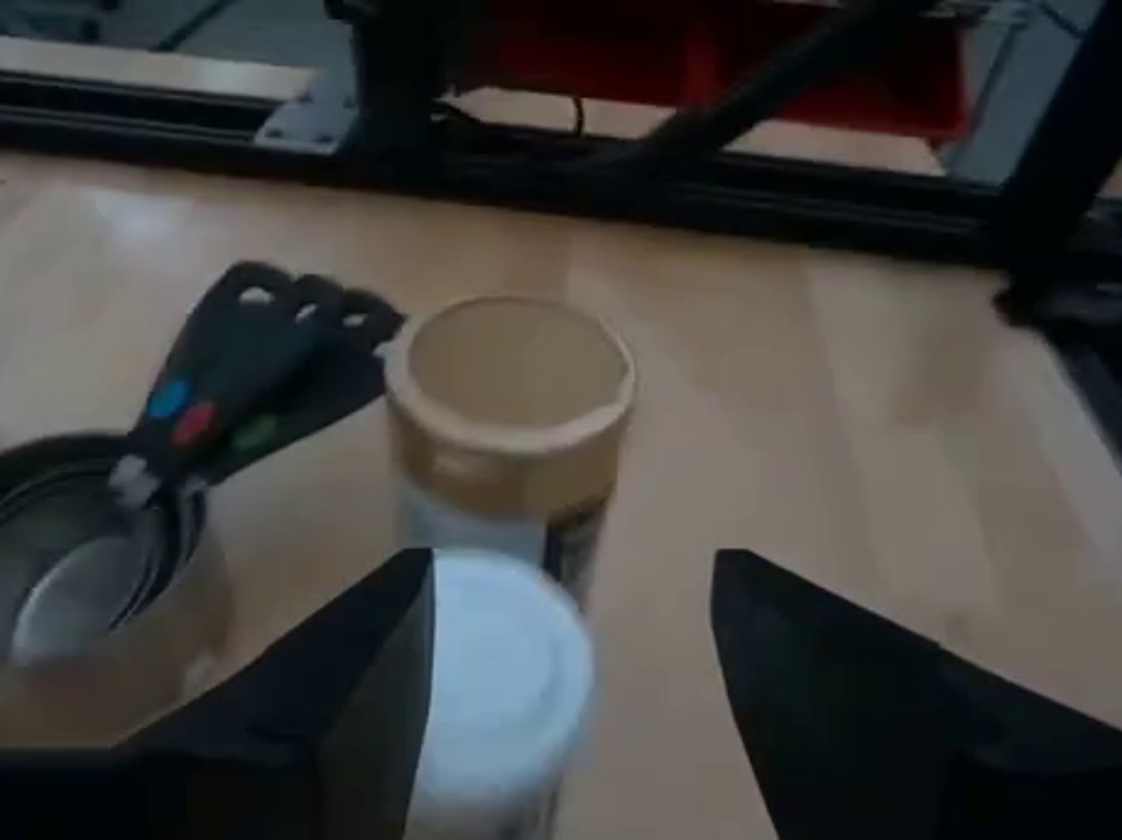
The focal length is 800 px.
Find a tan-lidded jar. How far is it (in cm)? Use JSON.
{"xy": [508, 368], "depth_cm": 20.5}
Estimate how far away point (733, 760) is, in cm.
23.7
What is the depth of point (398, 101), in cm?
45.2
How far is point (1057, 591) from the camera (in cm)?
29.2
